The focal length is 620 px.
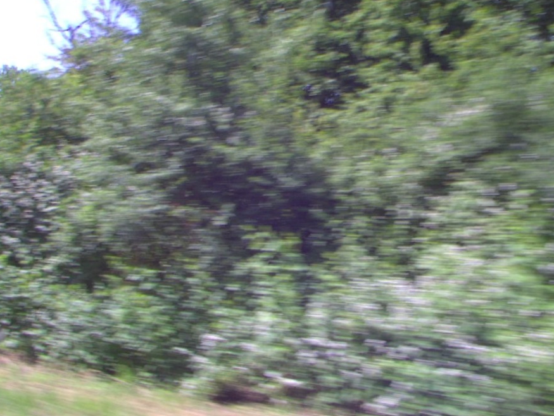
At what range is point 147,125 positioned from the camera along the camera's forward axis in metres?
10.6

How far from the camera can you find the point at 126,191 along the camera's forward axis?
10251 millimetres

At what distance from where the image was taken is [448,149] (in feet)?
29.1

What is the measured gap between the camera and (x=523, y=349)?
237 inches

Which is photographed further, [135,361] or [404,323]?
[135,361]

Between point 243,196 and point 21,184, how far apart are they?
13.5 feet

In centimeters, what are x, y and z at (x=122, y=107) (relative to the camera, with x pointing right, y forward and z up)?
(-248, 1029, 155)

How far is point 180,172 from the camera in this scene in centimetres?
938

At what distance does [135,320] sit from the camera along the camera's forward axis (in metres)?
8.09

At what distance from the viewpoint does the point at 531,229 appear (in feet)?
23.5

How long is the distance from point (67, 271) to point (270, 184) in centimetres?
429

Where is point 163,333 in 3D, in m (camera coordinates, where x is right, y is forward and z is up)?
(-1.44, 7.98, -1.55)

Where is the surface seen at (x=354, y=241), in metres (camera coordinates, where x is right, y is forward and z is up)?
(1.14, 9.04, -0.47)

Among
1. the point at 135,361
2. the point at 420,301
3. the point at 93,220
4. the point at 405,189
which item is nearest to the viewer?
the point at 420,301

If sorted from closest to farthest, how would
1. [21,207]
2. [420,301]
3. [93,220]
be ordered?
[420,301]
[93,220]
[21,207]

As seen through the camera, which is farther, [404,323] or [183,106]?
[183,106]

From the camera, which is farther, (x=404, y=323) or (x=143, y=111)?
(x=143, y=111)

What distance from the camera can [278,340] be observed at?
761 centimetres

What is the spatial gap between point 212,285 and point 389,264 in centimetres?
257

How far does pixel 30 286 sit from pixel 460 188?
6874 millimetres

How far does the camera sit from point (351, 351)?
6.69m

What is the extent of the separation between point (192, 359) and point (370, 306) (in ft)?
8.66

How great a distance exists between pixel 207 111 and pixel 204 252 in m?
2.09
